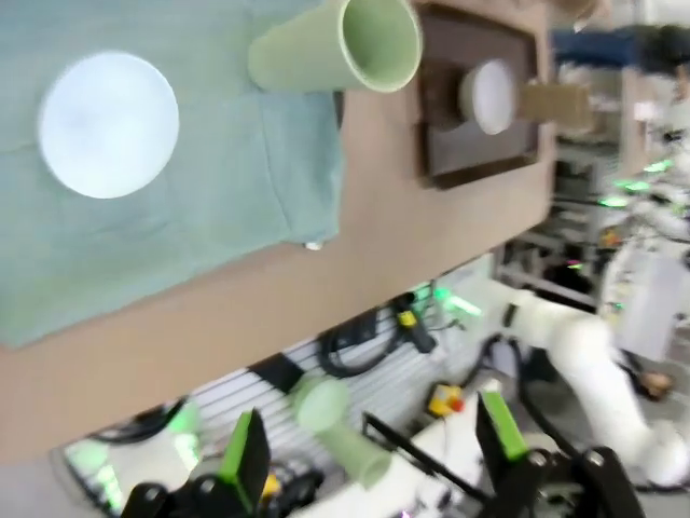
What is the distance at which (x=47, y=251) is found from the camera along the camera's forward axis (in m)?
0.26

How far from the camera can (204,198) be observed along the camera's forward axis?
32.2 centimetres

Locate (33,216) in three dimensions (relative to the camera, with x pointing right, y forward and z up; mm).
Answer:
(-246, 245, 41)

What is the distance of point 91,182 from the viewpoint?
0.807 ft

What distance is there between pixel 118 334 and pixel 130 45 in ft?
0.83

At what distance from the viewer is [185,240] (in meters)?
0.32

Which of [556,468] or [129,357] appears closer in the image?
[556,468]

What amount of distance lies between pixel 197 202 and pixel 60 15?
0.687 ft

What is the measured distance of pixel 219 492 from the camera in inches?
3.38

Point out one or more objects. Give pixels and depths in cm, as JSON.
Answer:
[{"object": "mat", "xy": [216, 185], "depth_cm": 32.5}]

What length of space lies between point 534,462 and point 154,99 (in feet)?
1.04

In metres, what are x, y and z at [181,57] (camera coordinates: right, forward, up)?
(-0.133, 0.277, 0.175)

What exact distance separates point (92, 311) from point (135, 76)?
19.8cm

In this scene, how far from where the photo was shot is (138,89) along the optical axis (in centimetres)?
25.2

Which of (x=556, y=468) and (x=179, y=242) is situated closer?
(x=556, y=468)

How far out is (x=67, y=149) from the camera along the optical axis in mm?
231

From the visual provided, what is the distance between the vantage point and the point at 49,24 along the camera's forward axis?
20.1 cm

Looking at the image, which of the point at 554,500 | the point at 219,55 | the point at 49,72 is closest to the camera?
the point at 554,500
